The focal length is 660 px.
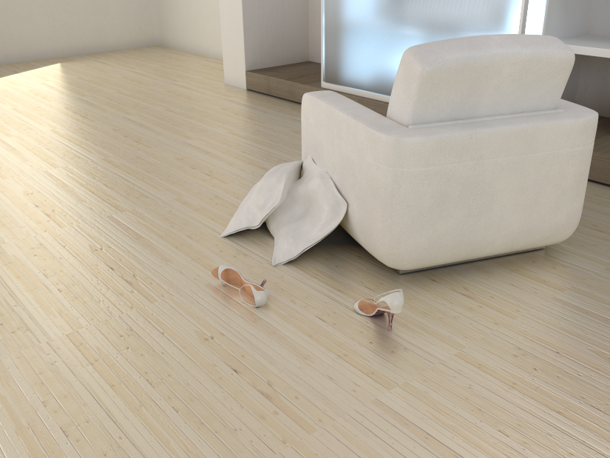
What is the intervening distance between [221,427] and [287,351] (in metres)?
0.39

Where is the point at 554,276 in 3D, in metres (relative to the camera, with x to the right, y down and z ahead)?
(0.95, 0.18, 2.51)

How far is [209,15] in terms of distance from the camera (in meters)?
7.22

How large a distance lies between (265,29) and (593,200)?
340cm

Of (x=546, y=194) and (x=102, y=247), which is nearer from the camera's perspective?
(x=546, y=194)

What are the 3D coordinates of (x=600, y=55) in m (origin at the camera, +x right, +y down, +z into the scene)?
(1.56, -0.92, 3.51)

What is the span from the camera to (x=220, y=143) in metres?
4.23

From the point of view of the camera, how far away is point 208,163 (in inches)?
152

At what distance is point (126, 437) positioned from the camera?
171 cm

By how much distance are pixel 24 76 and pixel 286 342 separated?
5.51 meters

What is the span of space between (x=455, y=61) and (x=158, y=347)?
4.48 feet

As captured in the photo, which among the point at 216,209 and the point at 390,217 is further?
the point at 216,209

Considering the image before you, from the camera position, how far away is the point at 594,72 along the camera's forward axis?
4.03 meters

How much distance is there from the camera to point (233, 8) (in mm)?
5573

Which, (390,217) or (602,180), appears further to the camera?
(602,180)

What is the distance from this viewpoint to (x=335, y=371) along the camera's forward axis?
6.48 ft

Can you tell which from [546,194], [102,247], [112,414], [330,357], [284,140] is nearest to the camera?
[112,414]

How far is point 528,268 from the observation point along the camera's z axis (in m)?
2.58

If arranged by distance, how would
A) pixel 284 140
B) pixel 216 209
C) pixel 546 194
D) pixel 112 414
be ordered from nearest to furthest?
1. pixel 112 414
2. pixel 546 194
3. pixel 216 209
4. pixel 284 140

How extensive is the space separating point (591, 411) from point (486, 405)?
0.28m

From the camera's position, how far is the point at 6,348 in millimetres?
2109

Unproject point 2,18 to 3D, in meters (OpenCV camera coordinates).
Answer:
(-3.27, -2.28, 7.09)

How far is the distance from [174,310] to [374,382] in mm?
793
